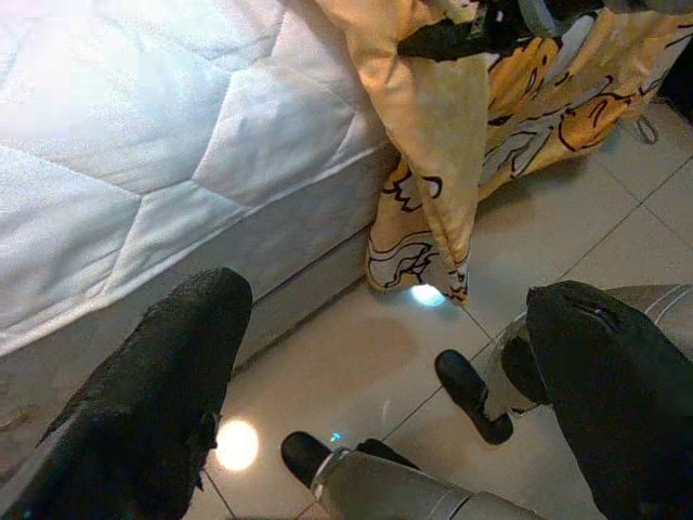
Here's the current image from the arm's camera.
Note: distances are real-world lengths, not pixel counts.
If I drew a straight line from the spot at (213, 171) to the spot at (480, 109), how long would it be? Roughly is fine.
24 cm
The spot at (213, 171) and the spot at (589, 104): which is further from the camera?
the spot at (589, 104)
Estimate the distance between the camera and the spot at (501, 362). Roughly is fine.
50 cm
